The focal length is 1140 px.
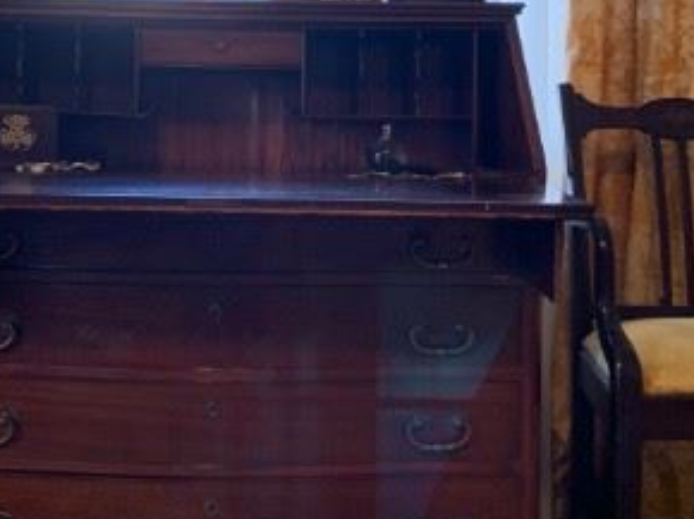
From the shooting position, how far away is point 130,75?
2.06m

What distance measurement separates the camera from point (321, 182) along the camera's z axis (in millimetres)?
1883

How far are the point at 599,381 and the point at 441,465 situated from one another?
12.1 inches

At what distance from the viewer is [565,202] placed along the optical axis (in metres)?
1.60

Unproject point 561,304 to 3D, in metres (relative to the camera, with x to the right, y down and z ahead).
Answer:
(0.42, 0.09, 2.33)

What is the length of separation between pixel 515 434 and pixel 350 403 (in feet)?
0.85

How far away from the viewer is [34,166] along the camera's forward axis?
195 centimetres

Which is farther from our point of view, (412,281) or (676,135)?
(676,135)

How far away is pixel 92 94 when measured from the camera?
2.07 m

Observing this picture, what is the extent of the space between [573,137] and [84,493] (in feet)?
3.41

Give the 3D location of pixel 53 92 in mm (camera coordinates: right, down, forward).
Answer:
(-547, -312, 2080)

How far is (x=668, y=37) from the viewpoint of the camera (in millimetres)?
2292

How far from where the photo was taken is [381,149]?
6.76 feet

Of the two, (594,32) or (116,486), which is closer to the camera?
(116,486)

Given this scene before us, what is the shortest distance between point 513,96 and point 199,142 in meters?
0.58

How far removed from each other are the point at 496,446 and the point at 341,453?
9.5 inches

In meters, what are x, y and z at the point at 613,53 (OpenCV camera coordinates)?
(0.53, -0.41, 2.28)

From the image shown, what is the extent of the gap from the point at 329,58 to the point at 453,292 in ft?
1.86

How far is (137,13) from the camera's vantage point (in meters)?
1.97

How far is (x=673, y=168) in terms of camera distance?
2312mm

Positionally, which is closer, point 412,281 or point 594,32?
point 412,281
